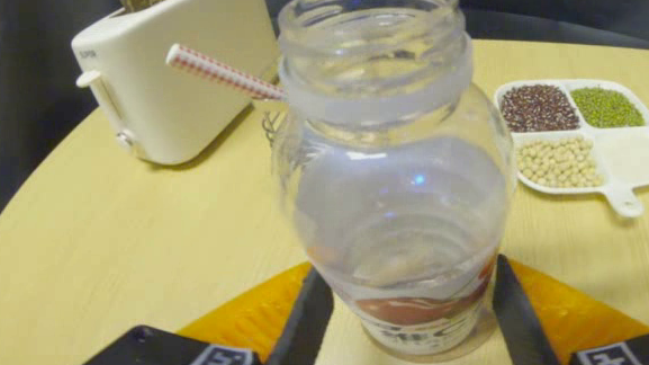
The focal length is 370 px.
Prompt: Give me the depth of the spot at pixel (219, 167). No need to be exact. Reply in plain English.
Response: Depth: 34 centimeters.

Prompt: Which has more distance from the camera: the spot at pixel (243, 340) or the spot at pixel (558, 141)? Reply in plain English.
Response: The spot at pixel (558, 141) lies farther out.

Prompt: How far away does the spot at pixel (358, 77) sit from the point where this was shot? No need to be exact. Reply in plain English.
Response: The camera is 6 centimeters from the spot at pixel (358, 77).

